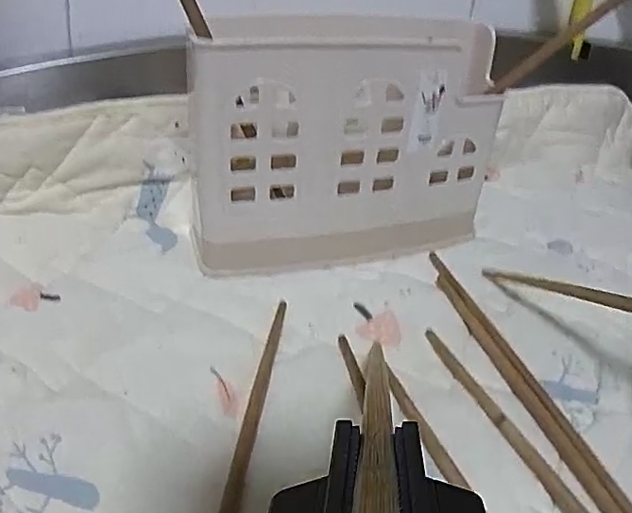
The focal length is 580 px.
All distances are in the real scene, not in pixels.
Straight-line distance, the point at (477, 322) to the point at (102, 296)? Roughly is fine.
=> 22 centimeters
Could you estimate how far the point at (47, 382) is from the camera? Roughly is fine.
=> 27 centimeters
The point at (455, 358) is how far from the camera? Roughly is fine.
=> 30 centimeters
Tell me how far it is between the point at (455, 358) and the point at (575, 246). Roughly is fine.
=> 17 centimeters
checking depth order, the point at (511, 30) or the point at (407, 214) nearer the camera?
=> the point at (407, 214)
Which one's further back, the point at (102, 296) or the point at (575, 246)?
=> the point at (575, 246)
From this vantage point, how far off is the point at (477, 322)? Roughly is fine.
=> 32 centimeters
